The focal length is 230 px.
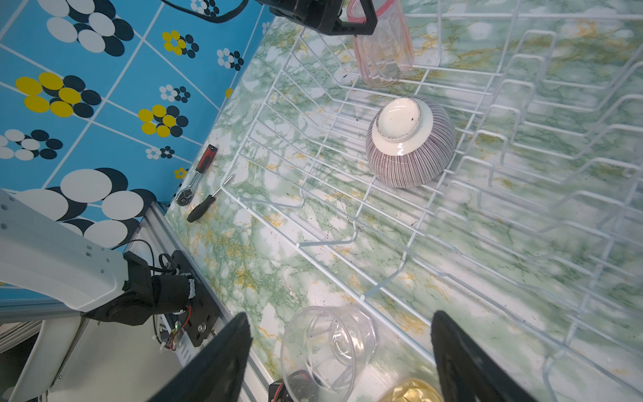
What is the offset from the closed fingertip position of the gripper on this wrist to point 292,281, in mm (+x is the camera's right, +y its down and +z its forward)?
(-73, 77, 257)

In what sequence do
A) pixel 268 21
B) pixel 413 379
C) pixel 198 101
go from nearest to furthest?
pixel 413 379 → pixel 198 101 → pixel 268 21

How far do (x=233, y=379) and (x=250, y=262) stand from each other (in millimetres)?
343

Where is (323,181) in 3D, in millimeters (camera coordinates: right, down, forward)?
(-25, -20, 345)

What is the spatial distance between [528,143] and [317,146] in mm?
297

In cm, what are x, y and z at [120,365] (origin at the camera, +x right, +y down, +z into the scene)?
(-47.5, 34.4, 48.3)

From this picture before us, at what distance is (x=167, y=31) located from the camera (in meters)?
0.51

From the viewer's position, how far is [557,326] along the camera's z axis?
20.9 cm

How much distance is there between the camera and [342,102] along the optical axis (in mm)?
376

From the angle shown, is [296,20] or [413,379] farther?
[413,379]

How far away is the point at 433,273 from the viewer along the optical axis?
0.27 metres

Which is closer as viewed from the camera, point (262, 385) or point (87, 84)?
point (262, 385)

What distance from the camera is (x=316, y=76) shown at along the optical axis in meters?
0.46

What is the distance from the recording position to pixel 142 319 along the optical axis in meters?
0.36

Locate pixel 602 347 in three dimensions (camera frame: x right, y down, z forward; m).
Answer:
(0.227, 0.125, 0.193)

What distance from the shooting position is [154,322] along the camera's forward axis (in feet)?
1.51

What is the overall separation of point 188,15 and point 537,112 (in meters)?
0.71

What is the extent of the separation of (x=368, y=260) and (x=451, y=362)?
0.24 meters

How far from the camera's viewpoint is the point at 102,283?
293 millimetres

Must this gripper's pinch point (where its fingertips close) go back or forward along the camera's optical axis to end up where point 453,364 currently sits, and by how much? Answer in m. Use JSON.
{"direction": "back", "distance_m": 0.024}

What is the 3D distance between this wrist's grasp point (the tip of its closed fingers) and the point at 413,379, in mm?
223

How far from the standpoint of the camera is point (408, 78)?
356mm

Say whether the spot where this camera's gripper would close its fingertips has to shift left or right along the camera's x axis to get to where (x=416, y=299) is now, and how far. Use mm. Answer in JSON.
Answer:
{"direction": "right", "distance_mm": 92}

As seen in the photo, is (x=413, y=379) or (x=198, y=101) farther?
(x=198, y=101)

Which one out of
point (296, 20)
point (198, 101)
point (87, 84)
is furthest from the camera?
point (198, 101)

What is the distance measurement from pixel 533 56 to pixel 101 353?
0.98 meters

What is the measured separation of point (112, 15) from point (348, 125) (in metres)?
0.52
